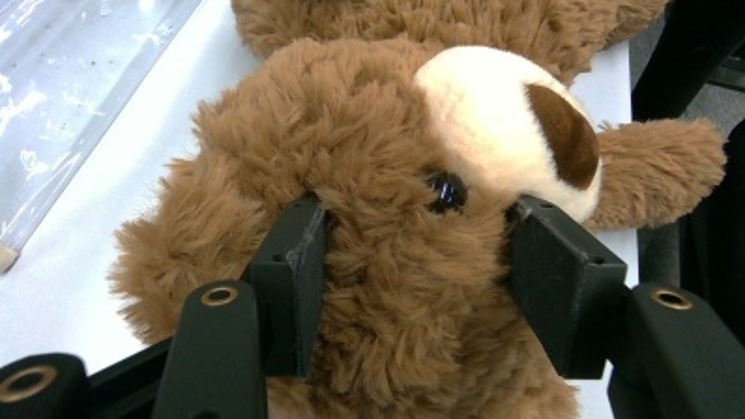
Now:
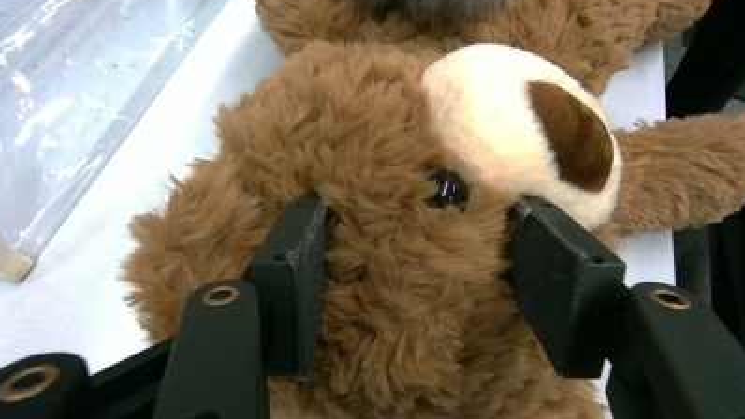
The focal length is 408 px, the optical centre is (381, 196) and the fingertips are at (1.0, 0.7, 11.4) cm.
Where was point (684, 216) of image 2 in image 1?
[641, 215]
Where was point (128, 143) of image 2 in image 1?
[106, 139]
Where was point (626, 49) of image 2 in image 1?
[590, 53]
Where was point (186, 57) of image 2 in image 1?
[163, 53]
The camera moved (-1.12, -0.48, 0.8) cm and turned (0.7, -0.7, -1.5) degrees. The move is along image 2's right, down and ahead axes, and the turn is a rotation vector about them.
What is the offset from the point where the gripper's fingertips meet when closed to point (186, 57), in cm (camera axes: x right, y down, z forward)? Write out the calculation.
Match in image 1: (163, 53)
Lens distortion: small
Corrected for the turn = (163, 53) rotated by (-0.7, 0.7, 1.5) degrees = (174, 54)
Shift in x = 174 − 186 = -12 px
Pixels from centre = 174 − 381 = -207 px
Depth = (focal length × move right − pixels from centre × move ahead) / shift = (408 × (-1.12) − (-207) × 0.8) / (-12) = (-456.96 − (-165.6)) / (-12) = -291.36 / (-12) = 24.3 cm
Right of the camera ≈ -11.7 cm
Down from the camera ≈ -8.4 cm
From the fingertips = (right, down, depth) − fingertips = (-11.7, -8.4, 24.3) − (1.0, 0.7, 11.4) = (-12.7, -9.1, 12.9) cm
If I closed now, would that point be between the fingertips? no
